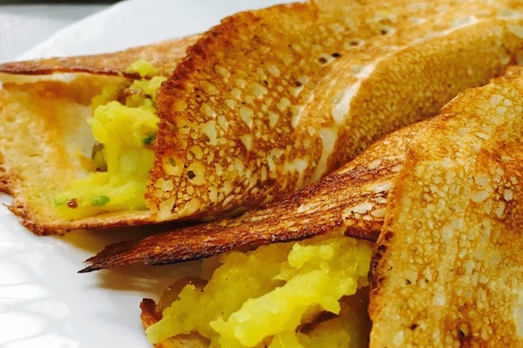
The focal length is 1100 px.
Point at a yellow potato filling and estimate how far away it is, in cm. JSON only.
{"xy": [281, 311], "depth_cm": 24.3}
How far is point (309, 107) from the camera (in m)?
0.311
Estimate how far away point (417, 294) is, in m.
0.242
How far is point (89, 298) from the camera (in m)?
0.261
